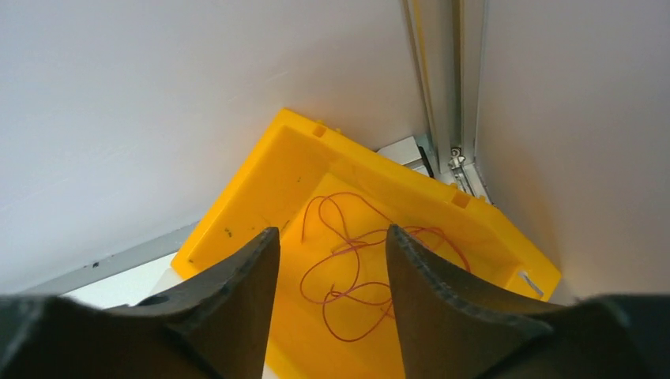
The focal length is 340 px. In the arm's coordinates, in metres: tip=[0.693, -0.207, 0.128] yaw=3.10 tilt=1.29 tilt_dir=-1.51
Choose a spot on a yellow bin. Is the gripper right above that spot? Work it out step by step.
Yellow bin: pixel (261, 190)
Where the gripper would land: (382, 270)
Error right in the picture ≈ -0.065 m
Error up in the picture ≈ 0.046 m
Picture right, in the arm's axes = (cos(yaw), sin(yaw)) = (cos(3.10), sin(3.10)) = (-0.999, 0.042)
Picture up, in the arm's axes = (-sin(yaw), cos(yaw)) = (-0.042, -0.999)
Move = error right · picture right + error up · picture up = -0.065 · (-0.999, 0.042) + 0.046 · (-0.042, -0.999) = (0.063, -0.049) m
New position = tip + move = (0.693, -0.207) + (0.063, -0.049) = (0.756, -0.256) m
Distance to move = √(0.063² + (-0.049)²) = 0.080 m
Lined up (within 0.02 m)? 0.080 ≥ 0.02, so no
